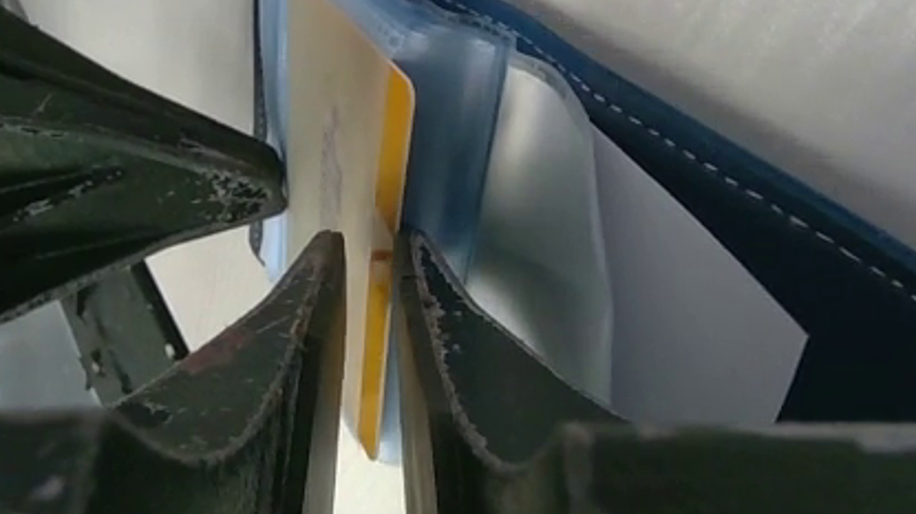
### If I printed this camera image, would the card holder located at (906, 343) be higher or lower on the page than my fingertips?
lower

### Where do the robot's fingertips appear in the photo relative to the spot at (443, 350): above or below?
above

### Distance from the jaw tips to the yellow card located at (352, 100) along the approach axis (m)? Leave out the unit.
0.024

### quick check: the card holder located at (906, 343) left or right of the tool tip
right

